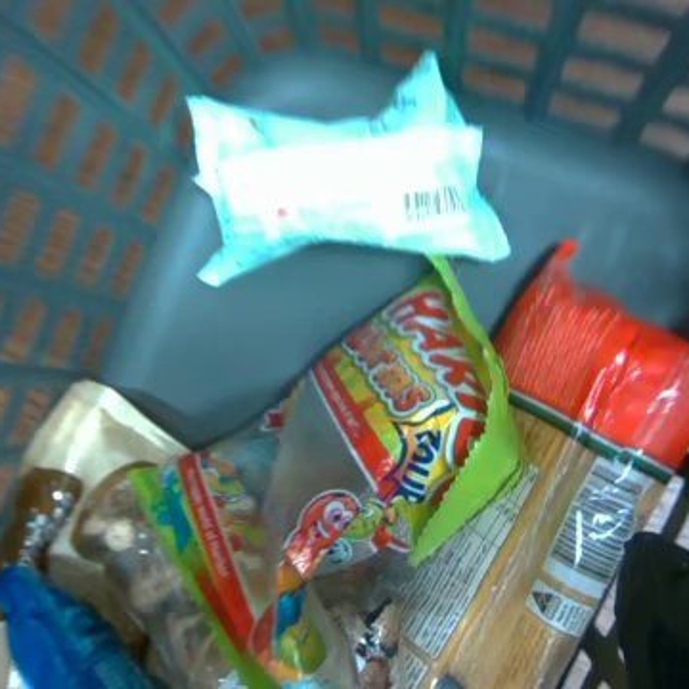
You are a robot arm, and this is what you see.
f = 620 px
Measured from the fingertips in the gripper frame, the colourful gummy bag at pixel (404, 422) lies 4.0 centimetres right, 3.8 centimetres down and 9.8 centimetres forward.
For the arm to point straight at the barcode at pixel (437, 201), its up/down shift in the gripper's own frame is 1.9 centimetres up.
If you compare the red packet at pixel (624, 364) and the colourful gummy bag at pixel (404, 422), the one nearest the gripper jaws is the colourful gummy bag.
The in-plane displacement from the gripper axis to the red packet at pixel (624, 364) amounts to 11.4 centimetres right and 2.3 centimetres down.
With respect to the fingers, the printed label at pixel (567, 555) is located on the right.
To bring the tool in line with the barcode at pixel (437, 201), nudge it right.
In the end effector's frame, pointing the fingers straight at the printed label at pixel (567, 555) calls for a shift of 9.6 centimetres right and 8.1 centimetres down.
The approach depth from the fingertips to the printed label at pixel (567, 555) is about 8.4 centimetres.
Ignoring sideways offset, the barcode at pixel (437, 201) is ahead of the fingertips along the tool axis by 15.8 centimetres.
